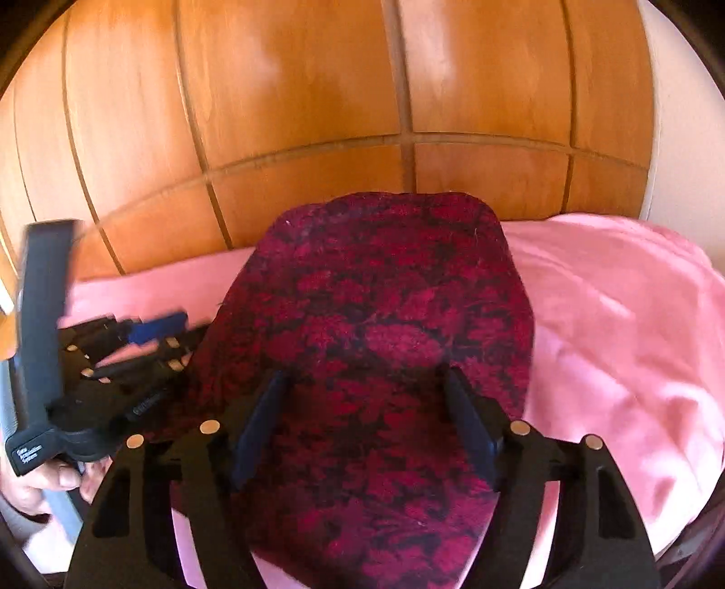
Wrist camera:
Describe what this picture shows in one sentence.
A dark red and black floral-patterned fabric item, like a cushion or pillow, rests on a pink-covered bed in front of a glossy wooden headboard, with black gripper parts in the foreground and a hand at the left edge.
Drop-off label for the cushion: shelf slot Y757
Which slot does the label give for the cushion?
The label gives slot Y757 for the cushion.
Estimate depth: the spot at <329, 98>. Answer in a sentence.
The distance between the lens and the spot at <329, 98> is 387 millimeters.
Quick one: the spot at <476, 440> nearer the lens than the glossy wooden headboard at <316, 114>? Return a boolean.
True
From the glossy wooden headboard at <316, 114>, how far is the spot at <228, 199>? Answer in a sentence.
The direct distance between the glossy wooden headboard at <316, 114> and the spot at <228, 199> works out to 254 millimeters.
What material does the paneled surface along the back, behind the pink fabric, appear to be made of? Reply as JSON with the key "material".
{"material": "wood"}
